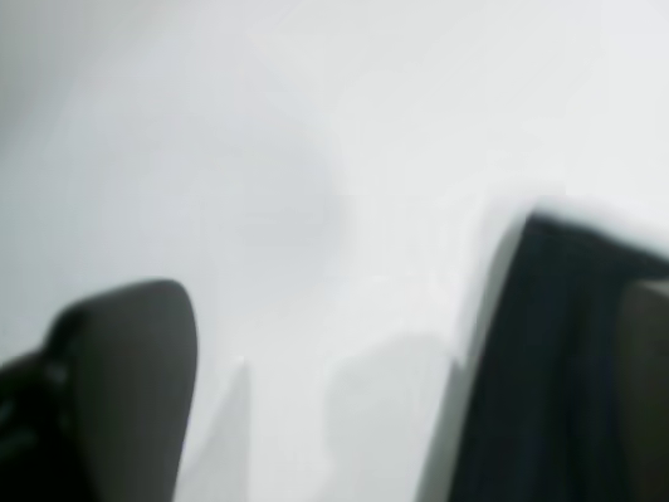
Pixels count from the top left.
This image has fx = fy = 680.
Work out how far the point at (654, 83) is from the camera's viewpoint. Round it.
18 centimeters.
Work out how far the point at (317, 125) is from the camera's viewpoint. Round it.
18 centimeters.
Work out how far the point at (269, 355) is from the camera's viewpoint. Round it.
17 centimeters.
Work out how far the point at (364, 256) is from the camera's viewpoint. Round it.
17 centimeters.
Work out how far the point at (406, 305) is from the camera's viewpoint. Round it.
17 centimeters.
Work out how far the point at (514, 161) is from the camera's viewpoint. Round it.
18 centimeters.
